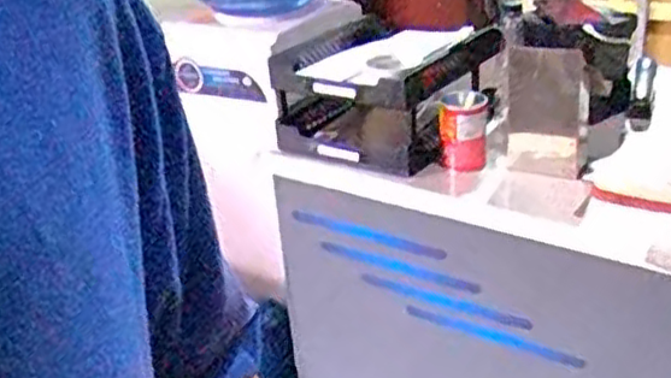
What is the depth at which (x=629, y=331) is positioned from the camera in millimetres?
1046

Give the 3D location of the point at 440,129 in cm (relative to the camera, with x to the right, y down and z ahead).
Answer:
(15.4, -8.8, 118.4)

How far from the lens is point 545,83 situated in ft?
4.170

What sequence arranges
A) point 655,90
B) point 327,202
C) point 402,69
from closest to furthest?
point 402,69 < point 327,202 < point 655,90

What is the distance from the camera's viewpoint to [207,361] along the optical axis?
0.396 meters

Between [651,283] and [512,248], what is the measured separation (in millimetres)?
191

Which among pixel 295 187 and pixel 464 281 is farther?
pixel 295 187

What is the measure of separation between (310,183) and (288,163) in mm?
51

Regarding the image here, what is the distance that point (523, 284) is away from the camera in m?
1.123

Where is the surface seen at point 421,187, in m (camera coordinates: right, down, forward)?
(0.125, -0.003, 1.179)

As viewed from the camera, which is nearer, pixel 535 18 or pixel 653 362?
pixel 653 362

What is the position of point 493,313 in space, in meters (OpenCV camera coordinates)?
(0.234, 0.185, 1.192)

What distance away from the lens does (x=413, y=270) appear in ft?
4.087

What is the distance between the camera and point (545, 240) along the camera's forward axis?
1.056 meters

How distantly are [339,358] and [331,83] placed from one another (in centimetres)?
52.0

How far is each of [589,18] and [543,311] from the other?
1.514ft

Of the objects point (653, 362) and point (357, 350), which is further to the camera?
point (357, 350)

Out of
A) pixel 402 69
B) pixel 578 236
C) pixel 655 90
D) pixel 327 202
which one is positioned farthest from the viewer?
pixel 655 90

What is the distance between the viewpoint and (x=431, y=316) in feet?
4.210

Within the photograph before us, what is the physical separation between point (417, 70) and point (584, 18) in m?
0.271

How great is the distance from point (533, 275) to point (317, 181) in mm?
382

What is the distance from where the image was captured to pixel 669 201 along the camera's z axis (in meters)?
1.100

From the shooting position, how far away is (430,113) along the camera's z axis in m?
1.212
